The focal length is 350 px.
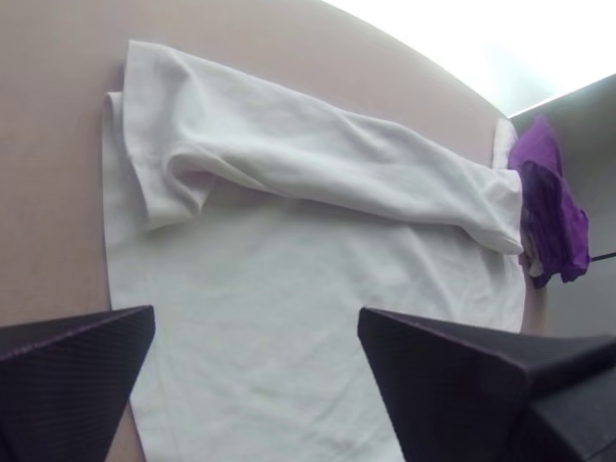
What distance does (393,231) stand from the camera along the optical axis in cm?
34.5

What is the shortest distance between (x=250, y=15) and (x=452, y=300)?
38.1cm

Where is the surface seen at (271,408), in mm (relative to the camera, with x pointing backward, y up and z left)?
(-227, -126, 22)

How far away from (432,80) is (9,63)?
22.07 inches

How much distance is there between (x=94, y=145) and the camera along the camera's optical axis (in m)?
0.19

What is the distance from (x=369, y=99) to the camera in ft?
1.24

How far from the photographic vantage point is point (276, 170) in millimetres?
237

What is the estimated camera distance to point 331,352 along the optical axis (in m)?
0.27

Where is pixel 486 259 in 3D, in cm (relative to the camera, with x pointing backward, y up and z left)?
(-48.3, -4.3, -27.2)

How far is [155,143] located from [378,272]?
221 millimetres

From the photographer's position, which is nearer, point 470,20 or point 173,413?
point 173,413

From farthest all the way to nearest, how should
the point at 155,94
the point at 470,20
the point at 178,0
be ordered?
the point at 470,20, the point at 178,0, the point at 155,94

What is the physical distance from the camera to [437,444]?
0.07 m

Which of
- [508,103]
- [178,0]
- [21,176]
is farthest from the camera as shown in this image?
[508,103]

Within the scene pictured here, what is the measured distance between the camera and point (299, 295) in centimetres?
26.1

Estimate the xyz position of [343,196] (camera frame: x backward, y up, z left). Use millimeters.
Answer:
(-288, 28, -29)

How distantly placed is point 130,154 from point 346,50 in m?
0.30

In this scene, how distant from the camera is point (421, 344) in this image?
78mm

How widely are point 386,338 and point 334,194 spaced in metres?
0.20

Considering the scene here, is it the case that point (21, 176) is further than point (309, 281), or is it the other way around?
point (309, 281)

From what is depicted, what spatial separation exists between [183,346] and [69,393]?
15.2cm

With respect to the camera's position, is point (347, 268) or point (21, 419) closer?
point (21, 419)

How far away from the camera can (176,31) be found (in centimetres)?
24.3
